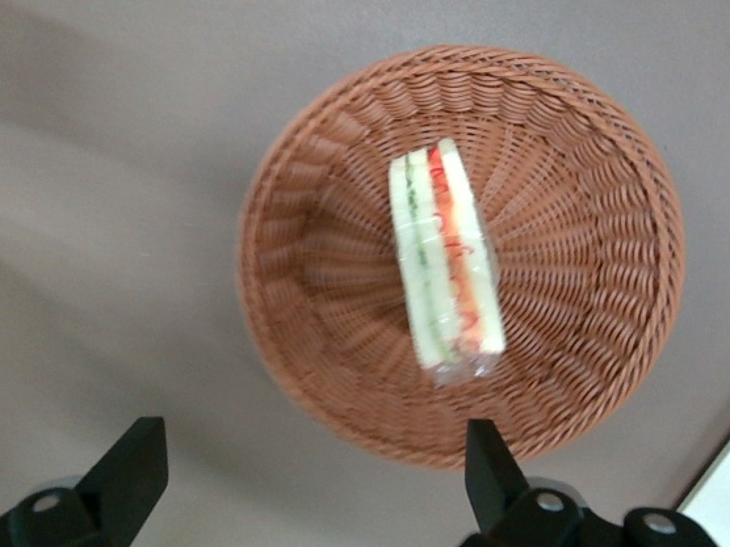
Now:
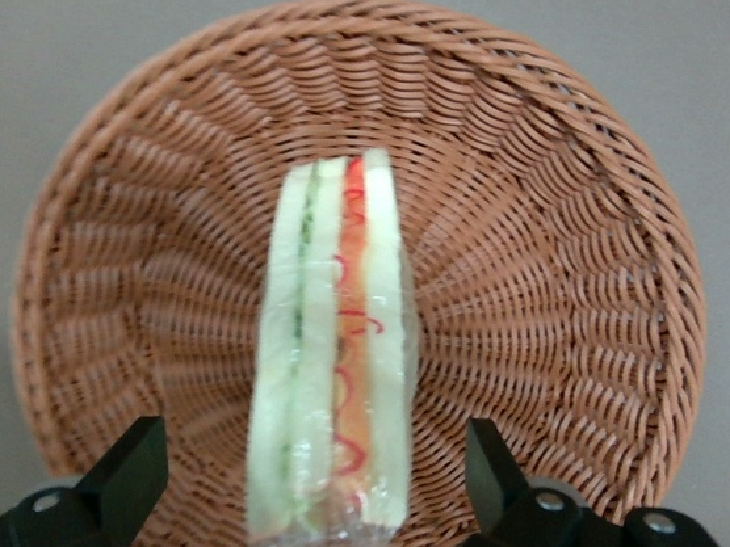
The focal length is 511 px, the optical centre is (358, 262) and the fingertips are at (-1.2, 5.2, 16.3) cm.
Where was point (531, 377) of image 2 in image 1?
[574, 270]
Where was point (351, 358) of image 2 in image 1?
[458, 269]
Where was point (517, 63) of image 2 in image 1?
[530, 71]
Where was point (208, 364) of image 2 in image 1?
[352, 299]
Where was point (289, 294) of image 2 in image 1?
[412, 241]
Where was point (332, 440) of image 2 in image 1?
[458, 313]
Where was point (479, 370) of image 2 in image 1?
[537, 271]
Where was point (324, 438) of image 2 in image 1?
[453, 312]
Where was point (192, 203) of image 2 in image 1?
[327, 196]
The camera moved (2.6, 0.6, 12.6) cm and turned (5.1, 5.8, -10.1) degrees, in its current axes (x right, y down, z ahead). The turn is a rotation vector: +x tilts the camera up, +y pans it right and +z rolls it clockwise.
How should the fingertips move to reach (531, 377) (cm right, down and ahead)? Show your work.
Match in image 1: (574, 270)
Lens distortion: small
With the camera's turn undone = (574, 270) rotated by (-5.1, -5.8, 10.1) degrees = (509, 347)
Disparity in y = 347 - 377 = -30 px
Pixels from centre = 347 - 262 = 85 px
Depth = (focal length × move down - pixels from centre × move ahead) / disparity = (511 × 0.6 - 85 × 12.6) / (-30) = (306.6 - 1071) / (-30) = -764.4 / (-30) = 25.5 cm
Right of the camera = (x - centre x) × depth / focal length = (531 - 358) × 25.5 / 511 = 8.6 cm
Down from the camera = (y - centre y) × depth / focal length = (377 - 262) × 25.5 / 511 = 5.7 cm
Offset = (right, down, depth) - fingertips = (8.6, 5.7, 25.5) - (-1.2, 5.2, 16.3) = (9.8, 0.5, 9.2) cm
Is that point where the fingertips would close? no
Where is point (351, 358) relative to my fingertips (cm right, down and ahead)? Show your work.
Match in image 1: (458, 269)
Lens distortion: small
With the camera's turn undone = (458, 269) rotated by (-5.1, -5.8, 10.1) degrees = (399, 327)
Disparity in x = 399 - 351 = 48 px
Pixels from centre = 399 - 358 = 41 px
Depth = (focal length × move right - pixels from centre × move ahead) / disparity = (511 × 2.6 - 41 × 12.6) / 48 = (1328.6 - 516.6) / 48 = 812 / 48 = 16.9 cm
Right of the camera = (x - centre x) × depth / focal length = (351 - 358) × 16.9 / 511 = -0.2 cm
Down from the camera = (y - centre y) × depth / focal length = (358 - 262) × 16.9 / 511 = 3.2 cm
Offset = (right, down, depth) - fingertips = (-0.2, 3.2, 16.9) - (-1.2, 5.2, 16.3) = (1.0, -2.0, 0.6) cm
Is that point where the fingertips would close? no
